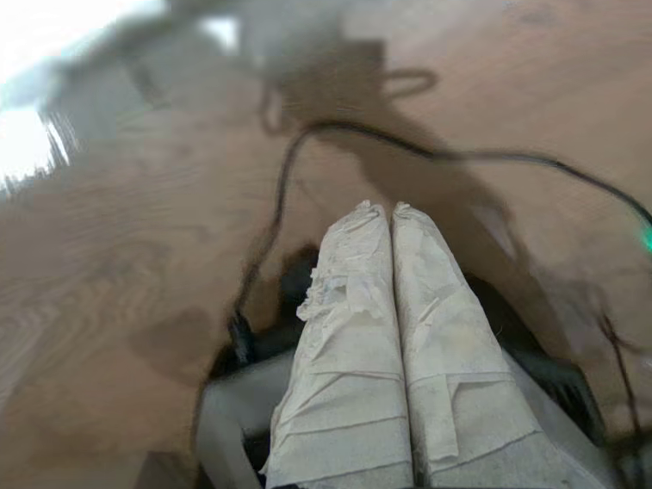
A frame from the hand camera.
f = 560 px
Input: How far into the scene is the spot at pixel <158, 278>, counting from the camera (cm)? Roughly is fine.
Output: 88
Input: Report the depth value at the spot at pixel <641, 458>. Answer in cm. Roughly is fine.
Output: 98
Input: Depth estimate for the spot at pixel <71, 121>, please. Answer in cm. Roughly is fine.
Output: 76
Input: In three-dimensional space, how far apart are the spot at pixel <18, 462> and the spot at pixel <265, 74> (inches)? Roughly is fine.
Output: 38
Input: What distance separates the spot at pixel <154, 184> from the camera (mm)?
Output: 803
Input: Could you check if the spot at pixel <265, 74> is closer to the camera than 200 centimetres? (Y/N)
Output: Y
